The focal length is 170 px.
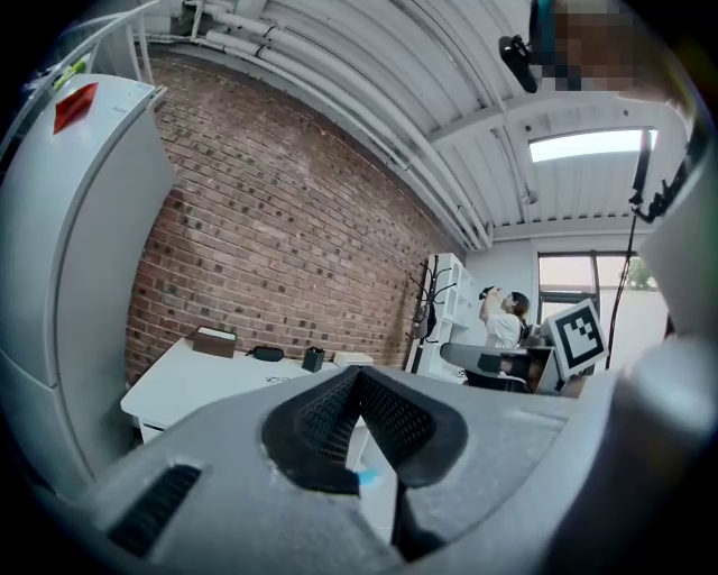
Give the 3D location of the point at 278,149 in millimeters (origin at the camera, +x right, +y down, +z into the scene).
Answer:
(-521, -866, 866)

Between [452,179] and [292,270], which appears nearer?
[292,270]

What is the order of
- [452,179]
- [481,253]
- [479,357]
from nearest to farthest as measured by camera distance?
[479,357]
[452,179]
[481,253]

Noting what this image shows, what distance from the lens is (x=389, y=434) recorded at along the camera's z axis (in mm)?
69

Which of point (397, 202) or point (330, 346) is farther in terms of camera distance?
point (397, 202)

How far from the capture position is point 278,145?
86.2 centimetres

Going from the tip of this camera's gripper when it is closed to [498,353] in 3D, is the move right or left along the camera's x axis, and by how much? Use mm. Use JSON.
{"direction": "right", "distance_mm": 139}

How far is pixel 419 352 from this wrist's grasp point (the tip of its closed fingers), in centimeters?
134.3

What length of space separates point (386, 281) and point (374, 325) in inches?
15.51

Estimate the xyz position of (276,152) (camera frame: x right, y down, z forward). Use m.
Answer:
(-0.531, -0.844, 0.861)

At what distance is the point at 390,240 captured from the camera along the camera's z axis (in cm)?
149.8

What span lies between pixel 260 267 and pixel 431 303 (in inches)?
49.33

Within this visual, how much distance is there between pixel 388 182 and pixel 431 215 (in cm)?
80.0

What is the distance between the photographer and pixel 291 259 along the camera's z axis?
3.188ft

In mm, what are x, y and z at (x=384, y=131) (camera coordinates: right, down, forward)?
(199, -1221, 1086)

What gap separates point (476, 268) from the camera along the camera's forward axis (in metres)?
2.506

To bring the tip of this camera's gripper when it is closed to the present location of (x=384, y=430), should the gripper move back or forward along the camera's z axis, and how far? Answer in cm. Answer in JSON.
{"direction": "back", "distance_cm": 3.6}

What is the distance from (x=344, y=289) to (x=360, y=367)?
3.645ft

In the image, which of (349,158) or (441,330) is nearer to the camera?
(349,158)

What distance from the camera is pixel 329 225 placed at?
1121mm

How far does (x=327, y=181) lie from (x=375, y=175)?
529 mm

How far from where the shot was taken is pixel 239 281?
0.798 m

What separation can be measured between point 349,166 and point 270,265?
0.989 metres

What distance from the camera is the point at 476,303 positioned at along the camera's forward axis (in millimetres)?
2204

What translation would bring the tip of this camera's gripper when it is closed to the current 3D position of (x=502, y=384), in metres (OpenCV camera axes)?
(0.153, 0.061, 0.031)

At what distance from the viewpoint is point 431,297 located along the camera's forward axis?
1337 millimetres

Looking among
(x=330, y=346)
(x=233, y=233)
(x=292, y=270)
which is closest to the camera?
(x=233, y=233)
